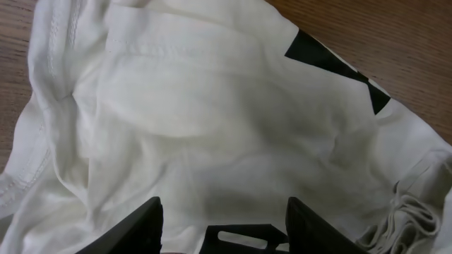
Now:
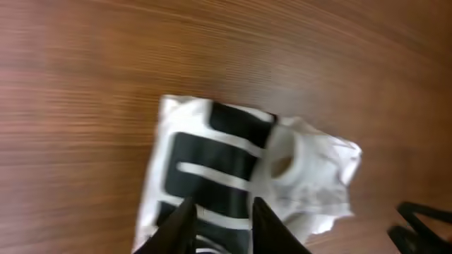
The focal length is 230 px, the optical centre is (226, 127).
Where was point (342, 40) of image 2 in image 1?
out of view
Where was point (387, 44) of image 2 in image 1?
out of view
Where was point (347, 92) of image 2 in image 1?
out of view
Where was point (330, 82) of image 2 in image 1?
out of view
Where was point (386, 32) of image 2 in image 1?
out of view
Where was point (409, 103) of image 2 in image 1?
out of view
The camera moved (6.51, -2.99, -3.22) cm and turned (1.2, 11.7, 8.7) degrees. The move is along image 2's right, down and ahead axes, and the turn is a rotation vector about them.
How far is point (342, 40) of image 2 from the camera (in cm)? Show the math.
Match in image 1: out of view, so can't triangulate
Estimated depth ≈ 26.9 cm
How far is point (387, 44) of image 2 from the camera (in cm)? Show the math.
Match in image 1: out of view, so can't triangulate
Estimated depth ≈ 30.6 cm
